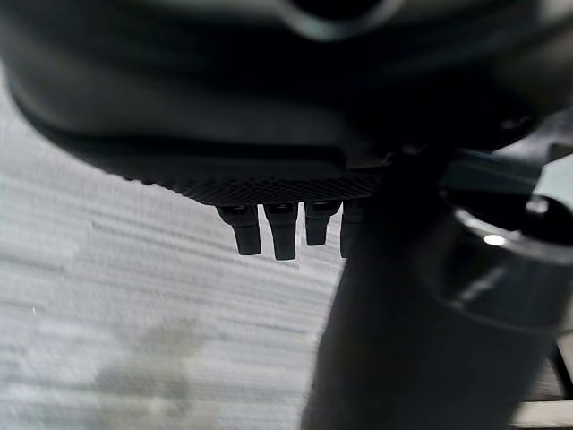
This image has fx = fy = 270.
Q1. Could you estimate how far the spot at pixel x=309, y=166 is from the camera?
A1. It's 6.2 centimeters away.

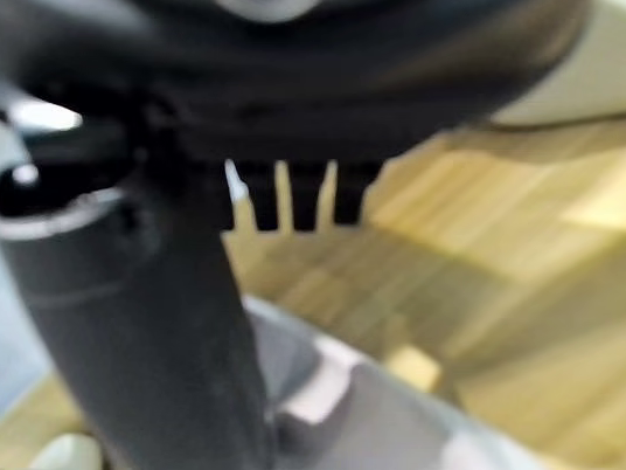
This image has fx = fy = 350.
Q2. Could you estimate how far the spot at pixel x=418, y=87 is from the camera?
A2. It's 4.9 centimeters away.

